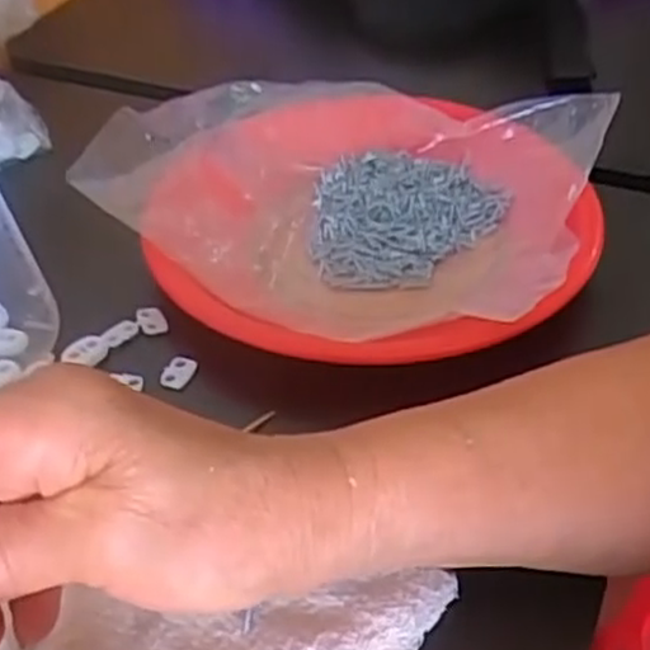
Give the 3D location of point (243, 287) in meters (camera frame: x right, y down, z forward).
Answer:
(-0.040, -0.018, 0.450)

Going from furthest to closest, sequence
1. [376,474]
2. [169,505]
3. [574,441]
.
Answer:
[574,441] → [376,474] → [169,505]

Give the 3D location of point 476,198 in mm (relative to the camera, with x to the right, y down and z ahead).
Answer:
(85, -70, 513)

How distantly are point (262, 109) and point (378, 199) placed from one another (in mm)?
117

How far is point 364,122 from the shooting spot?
0.56 meters

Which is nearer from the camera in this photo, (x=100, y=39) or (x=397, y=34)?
(x=397, y=34)

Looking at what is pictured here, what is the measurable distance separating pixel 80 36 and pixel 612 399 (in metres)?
0.60

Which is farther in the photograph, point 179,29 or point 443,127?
point 179,29

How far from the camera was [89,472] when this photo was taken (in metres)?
0.22

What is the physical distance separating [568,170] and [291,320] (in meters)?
0.18

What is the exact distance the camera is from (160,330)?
44.5 cm

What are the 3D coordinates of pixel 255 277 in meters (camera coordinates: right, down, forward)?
(-0.034, -0.023, 0.457)

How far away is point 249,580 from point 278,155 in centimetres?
33.7

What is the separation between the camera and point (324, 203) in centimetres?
51.5

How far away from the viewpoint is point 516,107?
522 millimetres

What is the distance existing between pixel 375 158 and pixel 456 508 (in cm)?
30.5

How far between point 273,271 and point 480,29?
1.078 feet

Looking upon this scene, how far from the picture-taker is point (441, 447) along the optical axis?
0.27m

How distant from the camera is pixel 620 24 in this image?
75.1cm

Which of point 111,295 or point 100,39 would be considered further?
point 100,39

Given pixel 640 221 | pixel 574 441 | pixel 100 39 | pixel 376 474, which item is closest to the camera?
pixel 376 474

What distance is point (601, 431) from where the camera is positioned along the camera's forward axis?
0.29m

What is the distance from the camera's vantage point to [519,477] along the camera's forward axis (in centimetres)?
28.2
